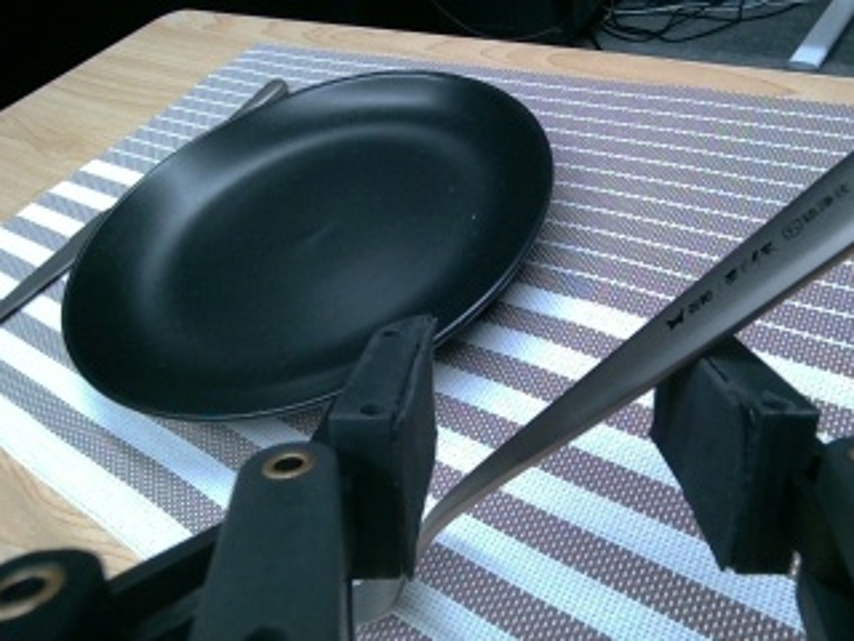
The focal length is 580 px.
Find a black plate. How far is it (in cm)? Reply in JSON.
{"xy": [340, 220], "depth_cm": 26.6}
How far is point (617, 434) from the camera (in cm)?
18.3
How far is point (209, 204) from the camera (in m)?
0.289
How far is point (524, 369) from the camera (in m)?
0.205
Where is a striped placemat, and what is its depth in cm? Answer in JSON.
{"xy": [575, 559], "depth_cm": 16.2}
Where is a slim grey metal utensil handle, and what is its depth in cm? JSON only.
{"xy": [52, 268], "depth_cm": 29.6}
